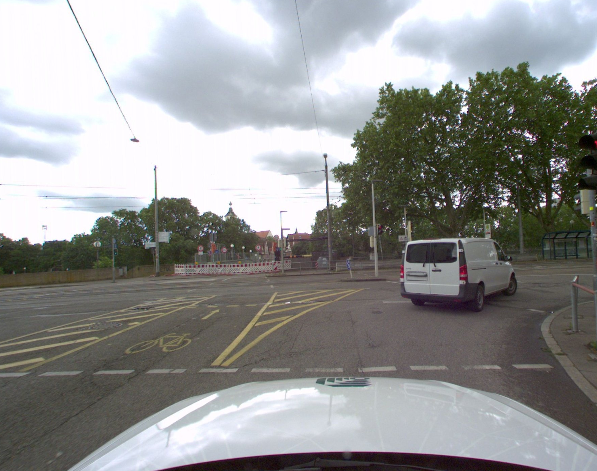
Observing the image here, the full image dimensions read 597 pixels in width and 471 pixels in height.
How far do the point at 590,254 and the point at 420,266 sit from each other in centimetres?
3193

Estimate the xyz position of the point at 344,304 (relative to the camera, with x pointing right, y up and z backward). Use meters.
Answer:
(1.40, -2.03, -9.53)

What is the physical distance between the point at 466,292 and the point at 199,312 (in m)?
7.03

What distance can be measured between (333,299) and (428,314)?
384 cm

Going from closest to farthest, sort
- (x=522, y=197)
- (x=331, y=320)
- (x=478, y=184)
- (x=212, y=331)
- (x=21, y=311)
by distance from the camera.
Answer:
(x=212, y=331)
(x=331, y=320)
(x=21, y=311)
(x=478, y=184)
(x=522, y=197)

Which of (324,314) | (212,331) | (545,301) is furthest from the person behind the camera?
(545,301)

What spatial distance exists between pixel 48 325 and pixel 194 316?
337 cm

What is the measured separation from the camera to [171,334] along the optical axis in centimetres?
679

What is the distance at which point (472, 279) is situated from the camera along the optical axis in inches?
294

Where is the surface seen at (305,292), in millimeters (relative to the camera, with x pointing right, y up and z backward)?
(358, -2243, -12961)

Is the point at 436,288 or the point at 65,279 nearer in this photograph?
the point at 436,288

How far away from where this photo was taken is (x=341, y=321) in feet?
24.0

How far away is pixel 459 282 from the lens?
7.18 meters

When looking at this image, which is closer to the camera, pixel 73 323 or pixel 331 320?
pixel 331 320

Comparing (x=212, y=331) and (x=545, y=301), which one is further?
(x=545, y=301)

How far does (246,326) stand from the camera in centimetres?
710

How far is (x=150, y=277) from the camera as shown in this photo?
3364cm

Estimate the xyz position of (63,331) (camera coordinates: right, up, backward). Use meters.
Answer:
(-5.03, -2.09, -7.76)

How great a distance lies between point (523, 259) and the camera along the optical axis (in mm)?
27912

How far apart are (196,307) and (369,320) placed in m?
5.66

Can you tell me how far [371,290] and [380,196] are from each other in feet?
55.9

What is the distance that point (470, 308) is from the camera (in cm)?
754

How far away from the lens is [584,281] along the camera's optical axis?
1211cm
